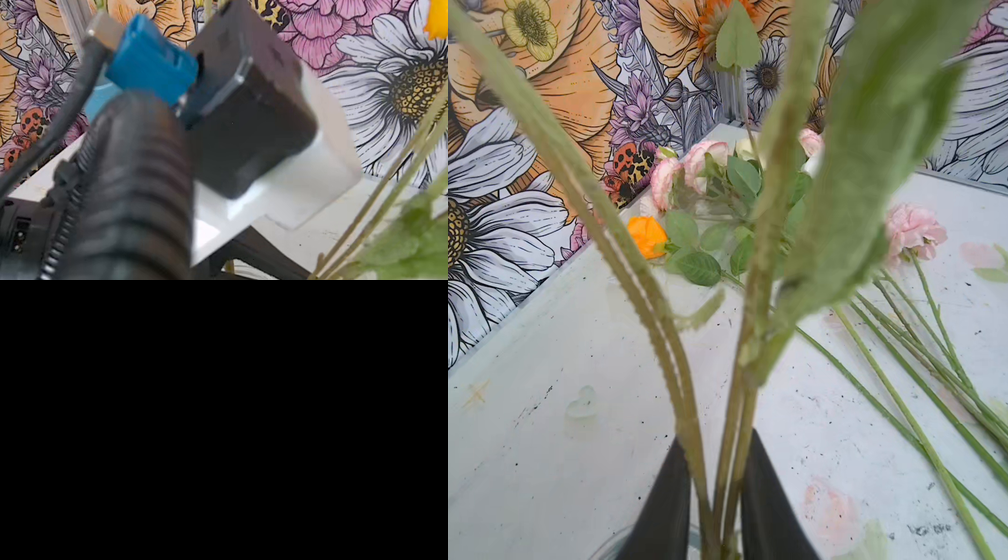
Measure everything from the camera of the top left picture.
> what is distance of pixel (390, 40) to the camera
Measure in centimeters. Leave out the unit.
51.2
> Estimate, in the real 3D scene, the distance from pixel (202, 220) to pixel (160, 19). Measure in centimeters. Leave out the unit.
64.7
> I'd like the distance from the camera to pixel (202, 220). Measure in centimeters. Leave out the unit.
9.9
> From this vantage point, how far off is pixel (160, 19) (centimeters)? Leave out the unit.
70.4
